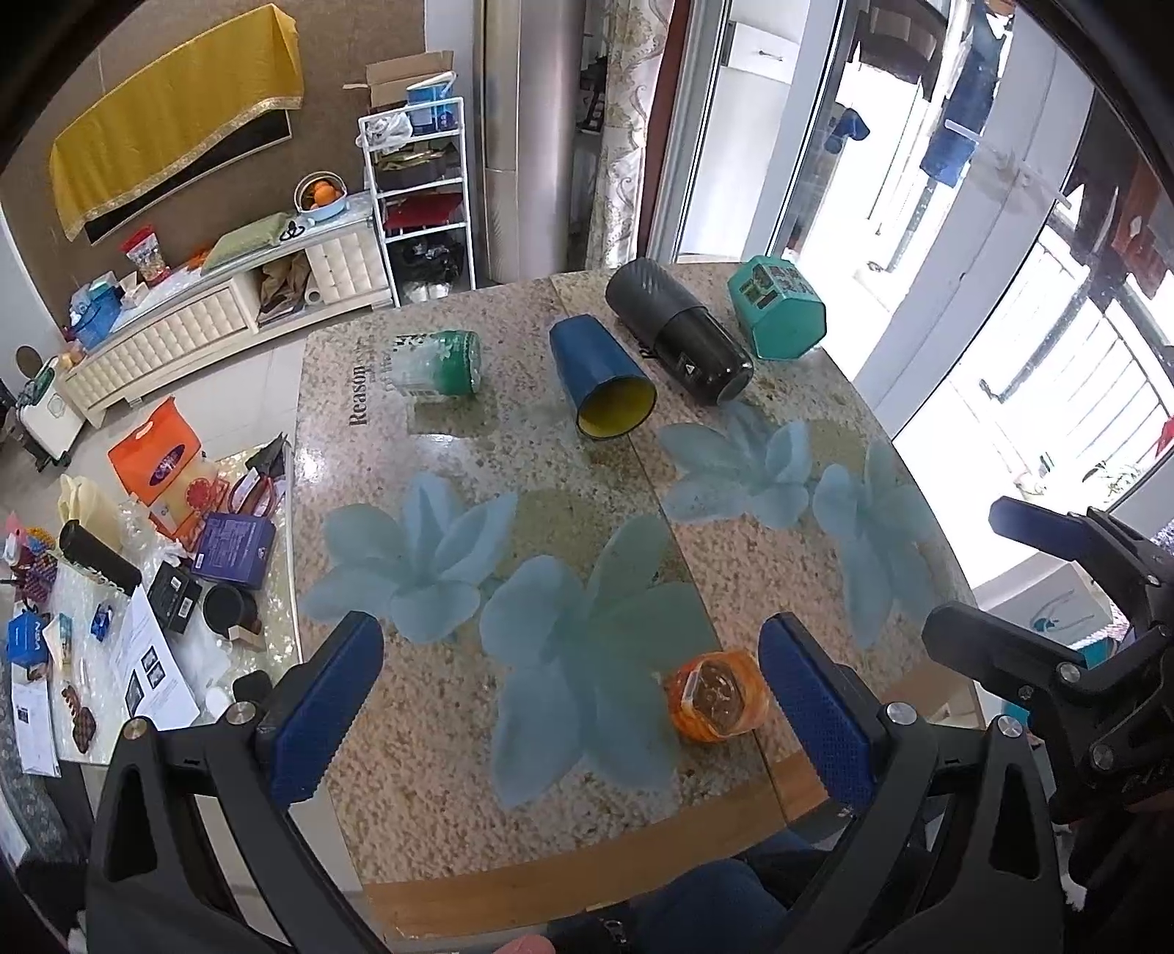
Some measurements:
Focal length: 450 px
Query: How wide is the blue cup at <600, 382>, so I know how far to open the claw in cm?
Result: 6.7 cm
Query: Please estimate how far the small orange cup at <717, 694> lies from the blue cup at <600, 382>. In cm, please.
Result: 25.3 cm
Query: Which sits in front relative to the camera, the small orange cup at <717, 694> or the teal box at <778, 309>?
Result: The small orange cup
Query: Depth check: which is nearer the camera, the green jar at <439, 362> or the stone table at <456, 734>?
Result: The stone table
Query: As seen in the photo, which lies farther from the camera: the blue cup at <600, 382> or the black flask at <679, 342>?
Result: The black flask
